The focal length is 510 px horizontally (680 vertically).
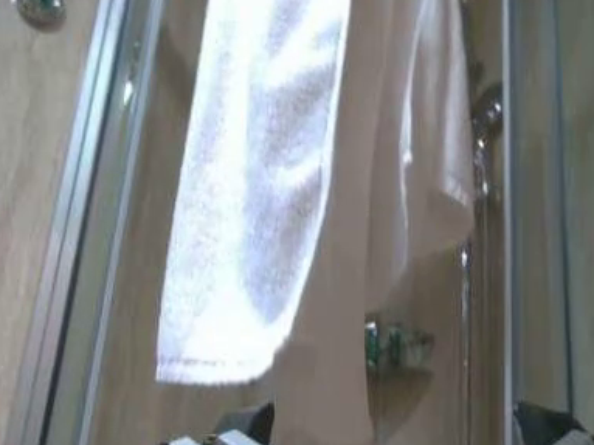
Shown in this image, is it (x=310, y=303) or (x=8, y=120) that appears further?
(x=8, y=120)

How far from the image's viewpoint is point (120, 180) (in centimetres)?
77.0

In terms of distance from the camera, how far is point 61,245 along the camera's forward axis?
1.12 metres

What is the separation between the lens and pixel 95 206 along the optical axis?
30.70 inches

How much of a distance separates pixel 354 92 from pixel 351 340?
174 millimetres

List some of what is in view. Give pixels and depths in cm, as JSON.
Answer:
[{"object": "hanging towel", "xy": [286, 134], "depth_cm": 45.1}]

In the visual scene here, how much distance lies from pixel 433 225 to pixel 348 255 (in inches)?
4.62

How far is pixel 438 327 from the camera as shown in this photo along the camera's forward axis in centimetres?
128.0

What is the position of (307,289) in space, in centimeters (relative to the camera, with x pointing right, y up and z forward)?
(1.0, -4.0, 39.9)

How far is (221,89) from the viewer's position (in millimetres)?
514

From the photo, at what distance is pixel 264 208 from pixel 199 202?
0.08 m

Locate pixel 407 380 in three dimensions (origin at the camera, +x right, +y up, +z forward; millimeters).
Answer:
(303, -327, 1349)

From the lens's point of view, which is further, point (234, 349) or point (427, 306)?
point (427, 306)

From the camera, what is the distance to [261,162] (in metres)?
0.46

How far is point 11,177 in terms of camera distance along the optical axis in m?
1.13

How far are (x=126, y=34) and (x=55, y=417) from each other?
436mm

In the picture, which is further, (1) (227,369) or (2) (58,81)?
(2) (58,81)

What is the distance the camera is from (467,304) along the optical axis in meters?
1.18
